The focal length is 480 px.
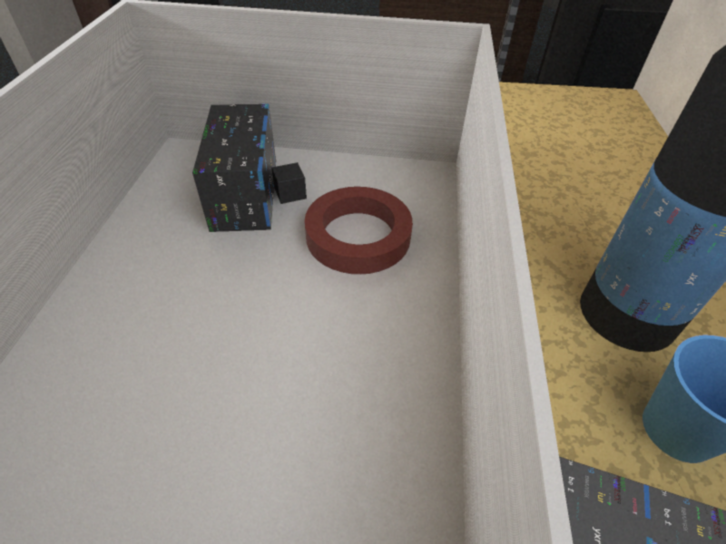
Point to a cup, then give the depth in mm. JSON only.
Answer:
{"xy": [680, 408], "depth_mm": 330}

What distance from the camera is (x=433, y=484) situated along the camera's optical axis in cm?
34.4

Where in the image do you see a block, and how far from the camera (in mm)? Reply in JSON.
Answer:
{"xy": [289, 182], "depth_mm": 538}

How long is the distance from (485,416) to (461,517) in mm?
87

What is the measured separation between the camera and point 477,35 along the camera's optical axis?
50.6cm

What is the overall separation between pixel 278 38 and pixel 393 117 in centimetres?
15.8

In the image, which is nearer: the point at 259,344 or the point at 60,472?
the point at 60,472

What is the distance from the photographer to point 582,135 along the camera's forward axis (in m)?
0.68

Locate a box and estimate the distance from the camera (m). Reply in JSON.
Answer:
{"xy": [236, 168], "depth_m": 0.468}

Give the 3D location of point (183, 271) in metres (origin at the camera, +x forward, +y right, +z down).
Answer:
(0.480, -0.179, 0.000)

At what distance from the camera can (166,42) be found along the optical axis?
551mm

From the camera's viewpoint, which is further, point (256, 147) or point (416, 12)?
point (416, 12)

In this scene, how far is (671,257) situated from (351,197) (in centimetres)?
30.5

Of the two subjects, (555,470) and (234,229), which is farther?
(234,229)

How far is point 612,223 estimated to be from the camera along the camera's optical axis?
55.0 cm

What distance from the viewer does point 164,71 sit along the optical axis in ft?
1.89

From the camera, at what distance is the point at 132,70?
21.60 inches

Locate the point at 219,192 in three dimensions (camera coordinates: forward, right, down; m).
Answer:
(0.482, -0.145, -0.080)

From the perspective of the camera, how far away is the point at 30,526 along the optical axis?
32.0cm

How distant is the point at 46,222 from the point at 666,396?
53.2 cm
